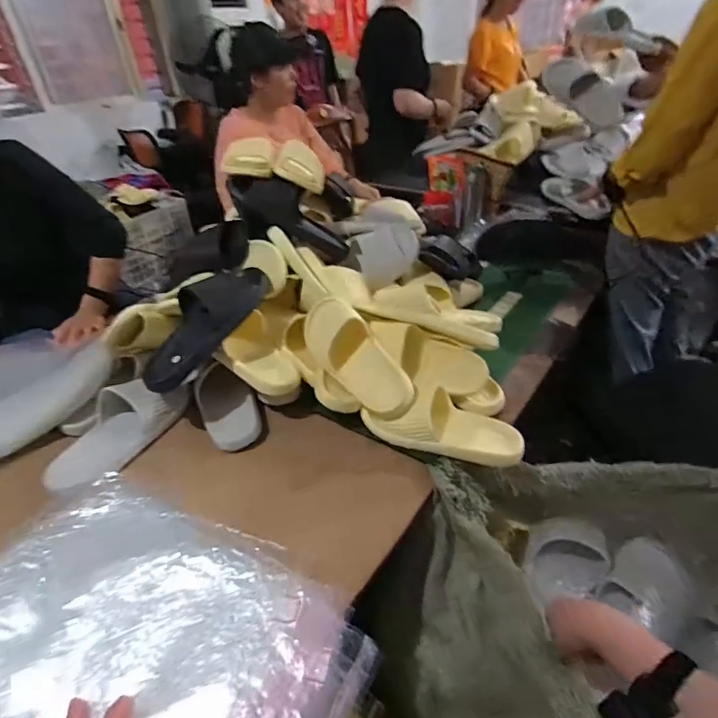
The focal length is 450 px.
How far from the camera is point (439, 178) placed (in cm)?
161.3

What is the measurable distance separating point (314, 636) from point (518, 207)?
1486 mm

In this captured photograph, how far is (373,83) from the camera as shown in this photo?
2308mm

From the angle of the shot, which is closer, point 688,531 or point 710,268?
point 688,531

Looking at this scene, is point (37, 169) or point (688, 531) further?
point (37, 169)

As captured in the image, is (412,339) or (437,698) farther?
(412,339)

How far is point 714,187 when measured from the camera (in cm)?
104.8

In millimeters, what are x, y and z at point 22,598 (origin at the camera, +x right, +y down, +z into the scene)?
(-394, 280, 523)

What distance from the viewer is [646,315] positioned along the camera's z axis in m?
1.268

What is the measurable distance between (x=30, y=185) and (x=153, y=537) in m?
1.103

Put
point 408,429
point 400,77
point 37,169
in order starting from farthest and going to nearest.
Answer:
point 400,77
point 37,169
point 408,429

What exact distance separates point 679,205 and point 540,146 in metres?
0.824

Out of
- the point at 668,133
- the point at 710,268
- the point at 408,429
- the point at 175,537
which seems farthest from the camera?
the point at 710,268

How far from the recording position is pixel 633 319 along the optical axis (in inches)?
49.76

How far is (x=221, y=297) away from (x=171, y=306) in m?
0.175

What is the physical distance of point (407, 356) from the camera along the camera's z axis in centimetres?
76.1

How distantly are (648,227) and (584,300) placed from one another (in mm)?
226

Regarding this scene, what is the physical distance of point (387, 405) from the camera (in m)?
0.718

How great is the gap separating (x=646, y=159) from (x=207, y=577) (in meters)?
1.269

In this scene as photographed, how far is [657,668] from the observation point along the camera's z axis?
1.476ft

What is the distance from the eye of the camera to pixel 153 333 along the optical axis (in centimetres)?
87.0

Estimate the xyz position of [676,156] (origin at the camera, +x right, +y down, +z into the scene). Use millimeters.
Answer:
(727, -465, 1022)

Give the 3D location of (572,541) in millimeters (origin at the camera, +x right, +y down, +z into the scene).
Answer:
(352, 302, 737)
